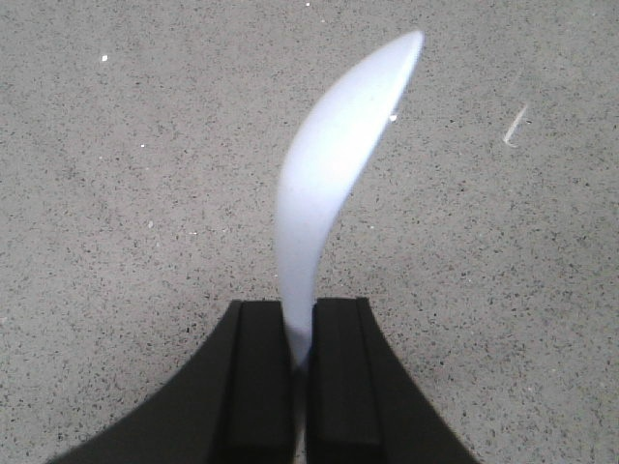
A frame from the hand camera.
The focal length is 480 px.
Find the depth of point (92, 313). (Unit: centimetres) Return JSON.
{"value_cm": 35.5}
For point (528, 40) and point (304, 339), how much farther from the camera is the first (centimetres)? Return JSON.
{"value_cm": 34.8}
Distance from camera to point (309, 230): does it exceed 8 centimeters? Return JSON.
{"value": true}
